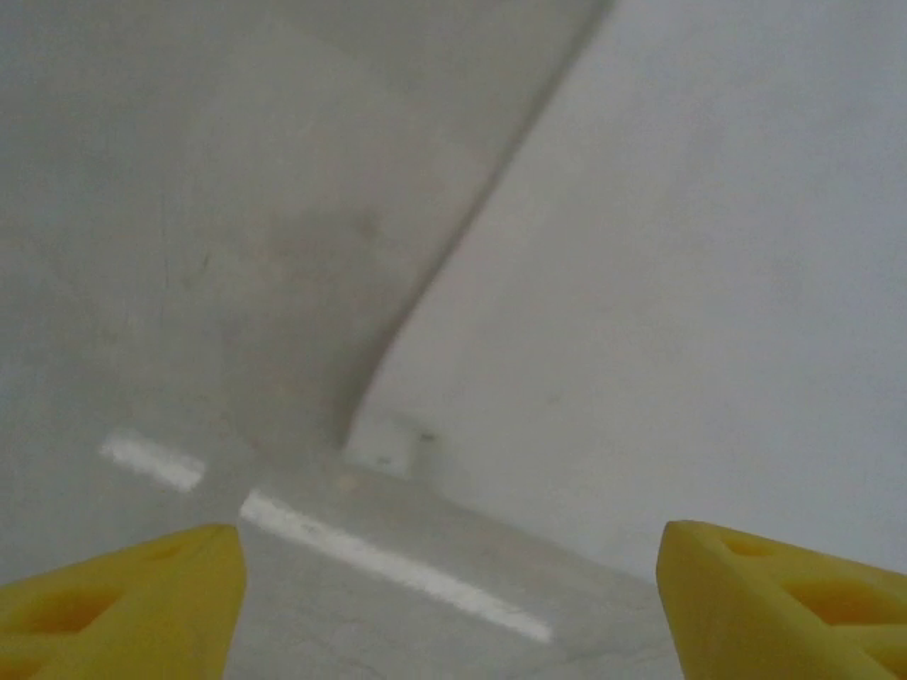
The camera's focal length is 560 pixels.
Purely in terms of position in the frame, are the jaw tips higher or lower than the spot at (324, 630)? In the frame, the jaw tips appear higher than the spot at (324, 630).
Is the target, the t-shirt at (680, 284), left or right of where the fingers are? The t-shirt at (680, 284)? right.
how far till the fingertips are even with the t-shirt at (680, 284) It's 111 mm.
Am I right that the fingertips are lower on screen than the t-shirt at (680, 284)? Yes.
